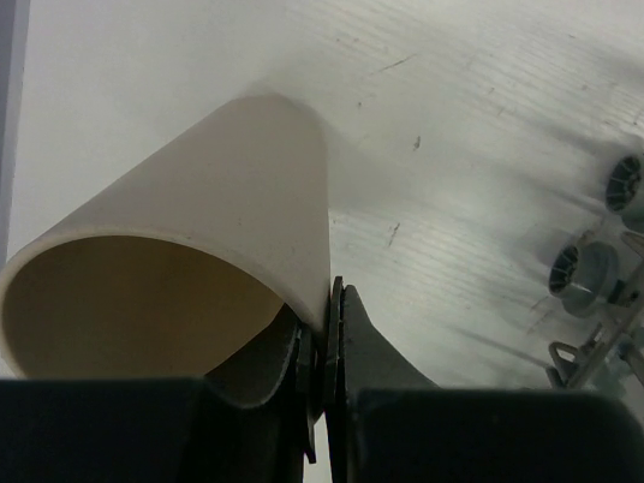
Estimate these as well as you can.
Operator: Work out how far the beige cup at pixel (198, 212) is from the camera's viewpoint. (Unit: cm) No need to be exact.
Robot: 11
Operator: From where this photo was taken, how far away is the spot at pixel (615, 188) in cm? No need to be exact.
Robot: 20
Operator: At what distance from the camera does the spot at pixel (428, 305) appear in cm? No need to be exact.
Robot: 25
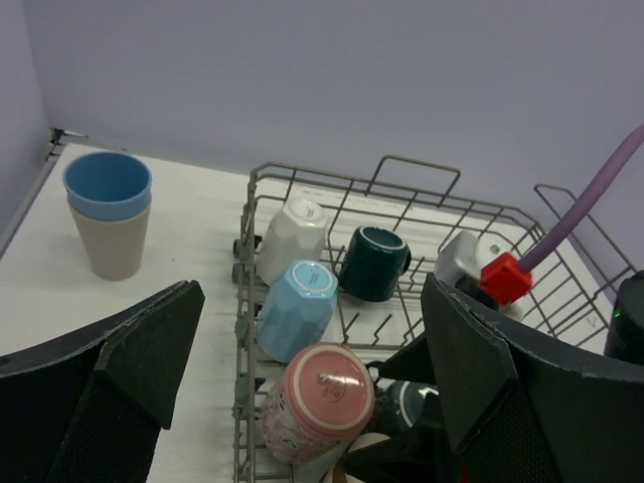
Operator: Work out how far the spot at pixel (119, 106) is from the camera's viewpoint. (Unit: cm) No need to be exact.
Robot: 65
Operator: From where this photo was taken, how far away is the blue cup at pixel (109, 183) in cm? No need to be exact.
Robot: 46
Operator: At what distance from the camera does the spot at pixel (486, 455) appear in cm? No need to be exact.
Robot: 9
